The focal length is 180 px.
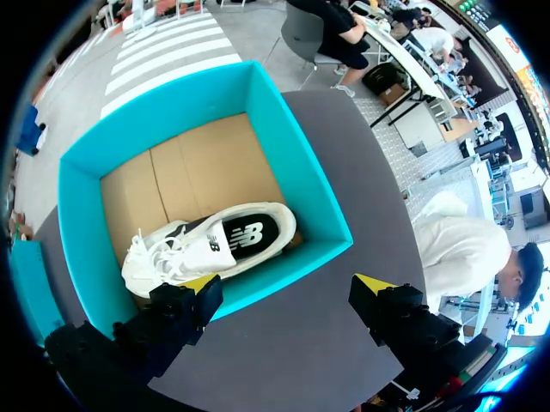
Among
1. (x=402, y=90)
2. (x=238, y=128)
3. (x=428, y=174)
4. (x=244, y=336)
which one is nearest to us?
(x=244, y=336)

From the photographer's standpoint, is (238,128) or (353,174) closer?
(238,128)

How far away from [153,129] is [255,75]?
0.193m

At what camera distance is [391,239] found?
15.51 inches

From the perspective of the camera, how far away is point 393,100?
148.3 centimetres

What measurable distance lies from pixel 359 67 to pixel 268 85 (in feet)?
4.547

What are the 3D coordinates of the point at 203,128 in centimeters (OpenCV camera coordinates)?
(-16.3, -16.2, 29.9)

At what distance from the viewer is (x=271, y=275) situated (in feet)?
0.653

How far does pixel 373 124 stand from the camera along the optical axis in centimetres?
138.1

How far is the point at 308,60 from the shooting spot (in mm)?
891

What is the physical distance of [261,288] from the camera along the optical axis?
171 millimetres

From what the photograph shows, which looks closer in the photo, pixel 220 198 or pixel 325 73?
pixel 220 198

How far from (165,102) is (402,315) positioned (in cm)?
33.6

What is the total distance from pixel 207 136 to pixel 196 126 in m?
0.034

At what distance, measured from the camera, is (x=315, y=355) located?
30.0 centimetres

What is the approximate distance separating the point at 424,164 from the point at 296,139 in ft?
7.464

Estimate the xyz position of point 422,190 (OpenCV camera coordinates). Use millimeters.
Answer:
(1202, -181, 1275)

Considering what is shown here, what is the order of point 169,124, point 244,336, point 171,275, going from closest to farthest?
point 171,275, point 169,124, point 244,336

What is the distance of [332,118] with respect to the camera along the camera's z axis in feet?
1.313

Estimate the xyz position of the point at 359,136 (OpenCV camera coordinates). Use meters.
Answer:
(0.189, -0.194, 0.416)

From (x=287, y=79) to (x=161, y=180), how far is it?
63.36 inches

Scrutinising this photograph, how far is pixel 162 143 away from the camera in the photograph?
0.273 meters

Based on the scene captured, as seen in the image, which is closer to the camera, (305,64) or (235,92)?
(235,92)
